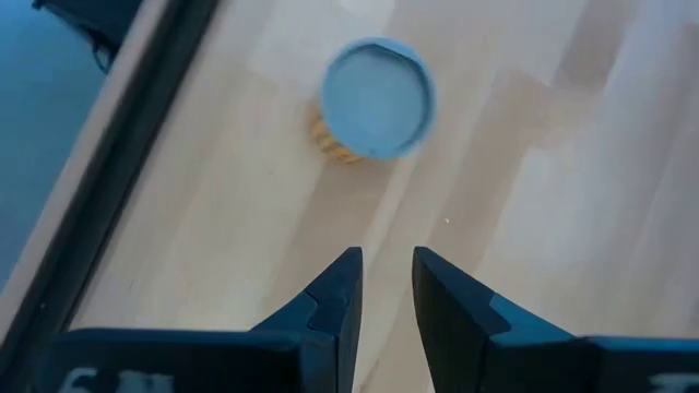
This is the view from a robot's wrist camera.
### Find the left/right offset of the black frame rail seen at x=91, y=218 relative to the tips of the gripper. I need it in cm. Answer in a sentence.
To line the gripper up with the black frame rail seen at x=91, y=218, it needs to move 15.9 centimetres to the left.

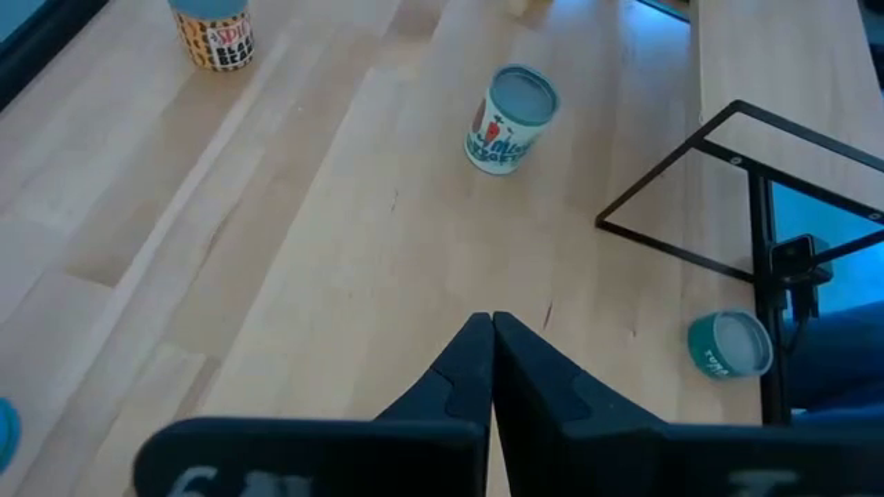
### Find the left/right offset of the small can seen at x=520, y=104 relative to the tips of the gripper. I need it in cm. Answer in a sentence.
To line the gripper up with the small can seen at x=520, y=104, it needs to move 5.4 centimetres to the right.

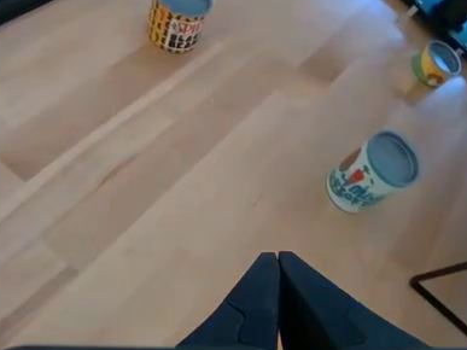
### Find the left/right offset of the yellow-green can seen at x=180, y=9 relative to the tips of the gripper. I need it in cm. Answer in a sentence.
To line the gripper up with the yellow-green can seen at x=180, y=9, it needs to move 7.1 centimetres to the left.

